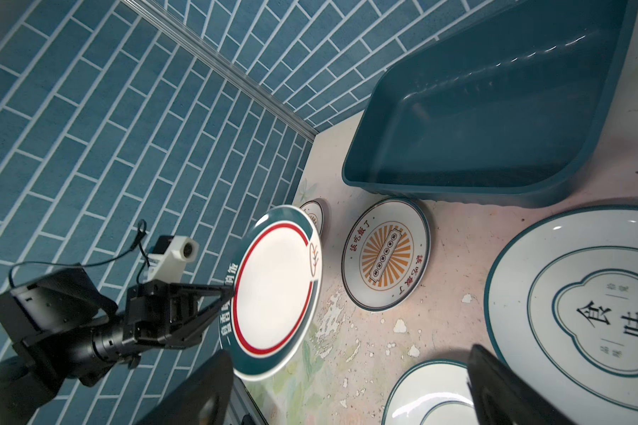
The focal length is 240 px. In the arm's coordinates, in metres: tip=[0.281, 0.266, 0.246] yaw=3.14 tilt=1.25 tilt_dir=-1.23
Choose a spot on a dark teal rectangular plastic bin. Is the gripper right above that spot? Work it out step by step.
Dark teal rectangular plastic bin: at (483, 120)
Spot straight below the gripper: (521, 387)
Error right in the image ≈ 0.079 m, after correcting for the viewing angle (in raw pixels, the point is left of the landing spot)
Error up in the image ≈ 0.305 m
Image right, in the arm's axes = (cos(yaw), sin(yaw)) = (cos(3.14), sin(3.14)) = (-1.000, 0.002)
Image up, in the arm's axes = (-sin(yaw), cos(yaw)) = (-0.002, -1.000)
Move = error right · image right + error up · image up = 0.079 · (-1.000, 0.002) + 0.305 · (-0.002, -1.000) = (-0.080, -0.305) m
Goal = tip + move = (0.281, 0.266) + (-0.080, -0.305) = (0.201, -0.039) m
Length of the move = √((-0.080)² + (-0.305)²) = 0.315 m
Lined up (within 0.02 m)? 0.315 ≥ 0.02, so no
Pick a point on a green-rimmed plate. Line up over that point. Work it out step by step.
Green-rimmed plate: at (275, 267)
Spot straight below the gripper: (521, 387)
Error right in the image ≈ -0.172 m
Error up in the image ≈ 0.118 m
Image right, in the arm's axes = (cos(yaw), sin(yaw)) = (cos(3.14), sin(3.14)) = (-1.000, 0.002)
Image up, in the arm's axes = (-sin(yaw), cos(yaw)) = (-0.002, -1.000)
Move = error right · image right + error up · image up = -0.172 · (-1.000, 0.002) + 0.118 · (-0.002, -1.000) = (0.172, -0.118) m
Goal = tip + move = (0.281, 0.266) + (0.172, -0.118) = (0.453, 0.148) m
Length of the move = √(0.172² + (-0.118)²) = 0.209 m
Lined up to begin with (within 0.02 m)? 0.209 ≥ 0.02, so no
